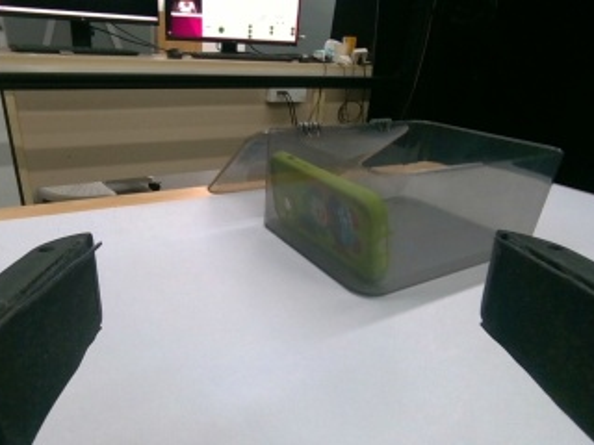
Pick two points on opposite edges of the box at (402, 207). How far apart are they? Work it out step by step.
Actual size ≈ 25.7 cm
Edge pixels: (266, 207), (541, 207)
Size in the image = 541 - 266 = 275 px
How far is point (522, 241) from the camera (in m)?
0.09
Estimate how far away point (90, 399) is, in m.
0.21
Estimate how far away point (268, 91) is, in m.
1.59
